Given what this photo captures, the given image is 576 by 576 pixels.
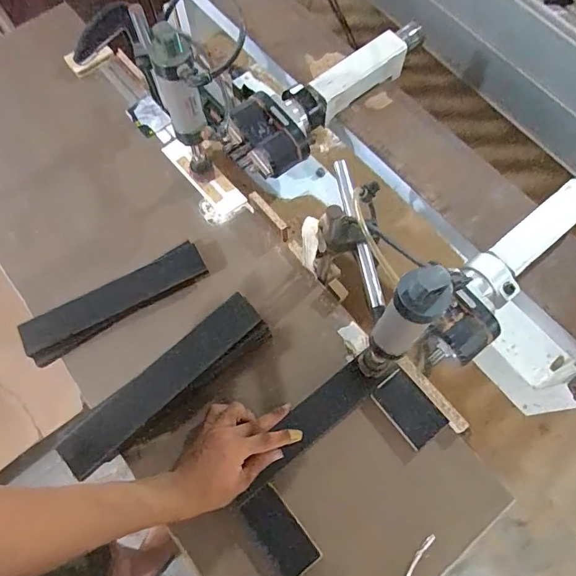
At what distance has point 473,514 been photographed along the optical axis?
0.593 m

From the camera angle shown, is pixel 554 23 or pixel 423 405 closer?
pixel 423 405

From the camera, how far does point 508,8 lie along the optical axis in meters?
1.247

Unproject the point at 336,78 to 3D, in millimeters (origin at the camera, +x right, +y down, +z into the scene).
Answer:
(89, -389, 826)

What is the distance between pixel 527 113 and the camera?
1390 millimetres

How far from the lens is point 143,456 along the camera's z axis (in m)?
0.639

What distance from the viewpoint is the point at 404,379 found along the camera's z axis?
2.073ft

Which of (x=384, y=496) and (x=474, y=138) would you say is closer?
(x=384, y=496)

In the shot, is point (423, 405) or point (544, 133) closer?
point (423, 405)

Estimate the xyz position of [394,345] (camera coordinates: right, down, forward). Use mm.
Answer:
(123, 67, 515)

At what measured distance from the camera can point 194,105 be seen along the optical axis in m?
0.614

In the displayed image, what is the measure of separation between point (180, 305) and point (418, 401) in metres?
0.386

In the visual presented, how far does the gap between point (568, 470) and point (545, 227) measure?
1094 mm

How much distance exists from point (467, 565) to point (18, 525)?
139.0 centimetres

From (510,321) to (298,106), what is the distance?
631mm

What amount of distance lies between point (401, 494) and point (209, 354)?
0.319m

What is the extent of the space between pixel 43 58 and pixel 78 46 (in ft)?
0.333

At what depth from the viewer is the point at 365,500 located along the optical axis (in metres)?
0.596

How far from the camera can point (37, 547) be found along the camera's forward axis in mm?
422

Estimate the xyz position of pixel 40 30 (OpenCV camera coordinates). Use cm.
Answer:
(-51.3, -53.3, 91.9)

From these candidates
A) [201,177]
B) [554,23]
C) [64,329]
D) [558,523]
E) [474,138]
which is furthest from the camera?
[474,138]

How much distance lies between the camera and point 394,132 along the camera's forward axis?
84.8cm

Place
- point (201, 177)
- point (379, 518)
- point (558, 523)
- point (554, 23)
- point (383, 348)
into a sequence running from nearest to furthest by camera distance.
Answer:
point (383, 348) → point (379, 518) → point (201, 177) → point (554, 23) → point (558, 523)
